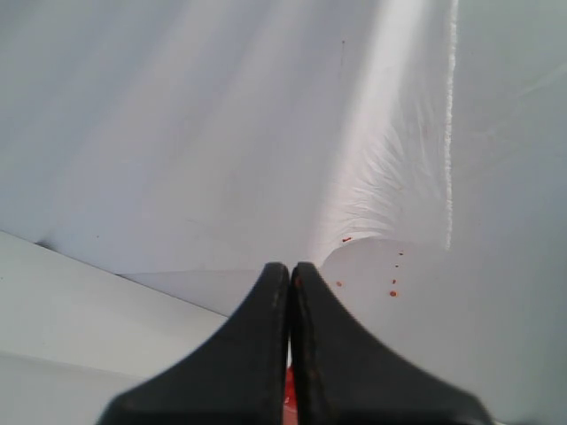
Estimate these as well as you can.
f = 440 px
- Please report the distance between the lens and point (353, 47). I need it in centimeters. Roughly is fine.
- about 54 cm
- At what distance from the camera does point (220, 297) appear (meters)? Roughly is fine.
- about 0.76 m
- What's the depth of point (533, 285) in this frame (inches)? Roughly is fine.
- about 23 in
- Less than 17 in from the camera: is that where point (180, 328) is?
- nope
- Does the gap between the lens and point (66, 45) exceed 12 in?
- yep
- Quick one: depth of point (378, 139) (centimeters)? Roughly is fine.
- about 57 cm
